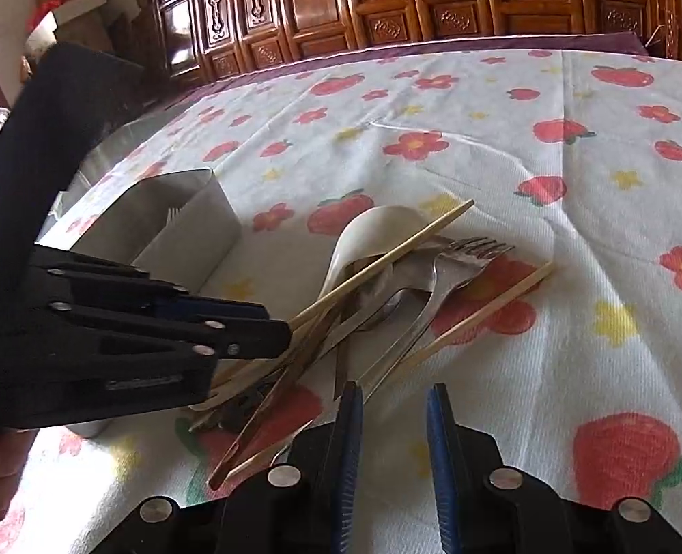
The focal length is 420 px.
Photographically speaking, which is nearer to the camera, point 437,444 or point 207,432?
point 437,444

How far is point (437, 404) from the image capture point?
0.106 meters

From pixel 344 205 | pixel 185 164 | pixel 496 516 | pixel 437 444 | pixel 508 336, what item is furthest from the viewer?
pixel 185 164

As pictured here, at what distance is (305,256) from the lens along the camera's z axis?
27.5cm

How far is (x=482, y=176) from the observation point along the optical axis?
284 millimetres

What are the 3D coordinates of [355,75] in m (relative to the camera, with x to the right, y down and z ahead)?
(0.014, -0.298, 0.573)

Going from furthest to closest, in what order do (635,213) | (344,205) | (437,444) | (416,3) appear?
(416,3) > (344,205) > (635,213) > (437,444)

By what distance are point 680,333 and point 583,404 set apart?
0.213 feet

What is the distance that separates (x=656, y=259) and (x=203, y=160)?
47.8 cm

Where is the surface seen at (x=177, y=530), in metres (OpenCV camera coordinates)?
(-0.032, 0.046, 0.064)

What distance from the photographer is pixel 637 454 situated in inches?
4.77

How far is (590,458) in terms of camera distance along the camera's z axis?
128 mm

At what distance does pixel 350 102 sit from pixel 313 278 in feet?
1.012

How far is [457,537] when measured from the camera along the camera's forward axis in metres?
0.065

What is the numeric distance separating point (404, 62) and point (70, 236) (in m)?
0.532

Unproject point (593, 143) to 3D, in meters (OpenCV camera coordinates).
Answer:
(0.196, -0.109, 0.278)

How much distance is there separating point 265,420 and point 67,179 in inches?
5.56

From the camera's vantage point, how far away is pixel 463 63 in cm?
49.6

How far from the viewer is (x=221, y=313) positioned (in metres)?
0.190

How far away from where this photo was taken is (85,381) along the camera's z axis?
0.317ft

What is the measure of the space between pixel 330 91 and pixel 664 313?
1.648 feet

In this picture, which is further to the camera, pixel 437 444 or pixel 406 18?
pixel 406 18

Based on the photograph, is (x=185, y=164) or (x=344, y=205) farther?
(x=185, y=164)
